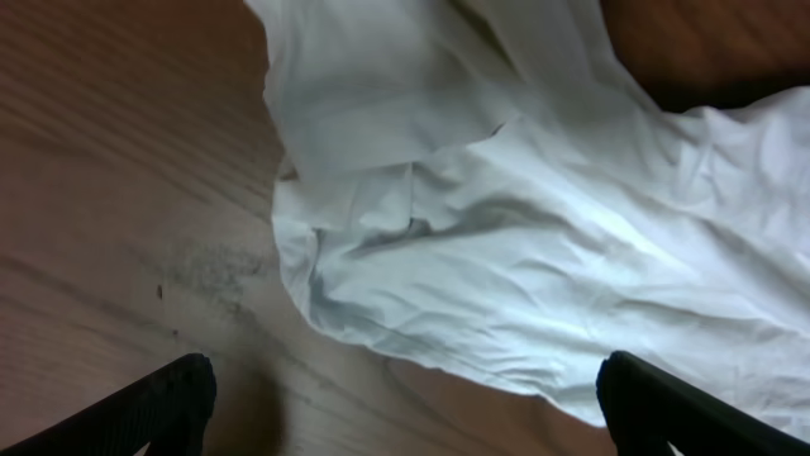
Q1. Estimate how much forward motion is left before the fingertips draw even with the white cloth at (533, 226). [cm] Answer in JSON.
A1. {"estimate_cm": 13.2}

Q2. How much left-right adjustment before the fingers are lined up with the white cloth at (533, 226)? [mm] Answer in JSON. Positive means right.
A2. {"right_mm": 69}

